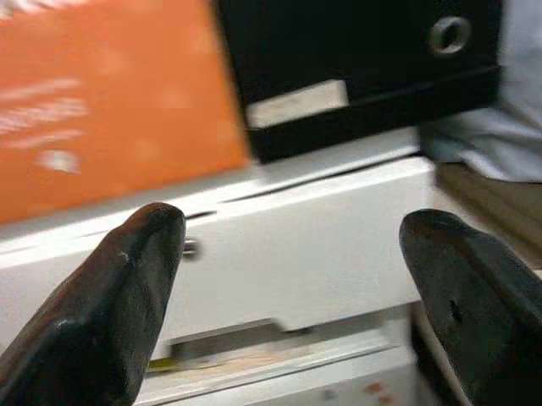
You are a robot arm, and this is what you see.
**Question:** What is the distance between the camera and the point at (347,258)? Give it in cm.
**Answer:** 31 centimetres

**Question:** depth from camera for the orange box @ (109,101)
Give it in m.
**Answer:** 0.23 metres

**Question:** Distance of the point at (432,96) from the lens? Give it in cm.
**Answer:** 26 centimetres

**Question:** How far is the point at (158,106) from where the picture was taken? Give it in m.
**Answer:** 0.24 metres

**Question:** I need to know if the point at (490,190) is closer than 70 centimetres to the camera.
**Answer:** Yes

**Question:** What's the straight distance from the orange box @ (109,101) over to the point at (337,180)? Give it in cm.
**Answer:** 18 centimetres

